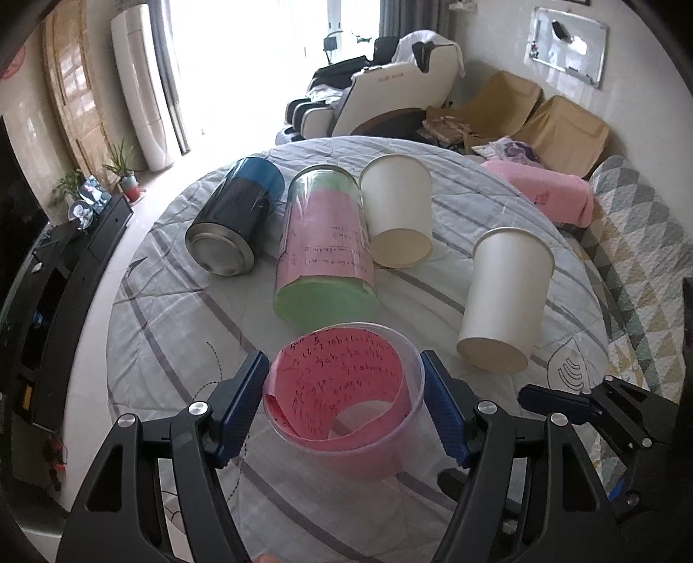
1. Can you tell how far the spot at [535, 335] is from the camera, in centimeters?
13.6 cm
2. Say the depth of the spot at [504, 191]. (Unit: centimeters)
31.1 cm
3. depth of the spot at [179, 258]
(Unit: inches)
9.1 in
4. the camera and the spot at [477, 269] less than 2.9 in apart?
no
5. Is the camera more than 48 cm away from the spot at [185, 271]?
no
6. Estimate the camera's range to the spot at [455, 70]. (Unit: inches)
51.7 in
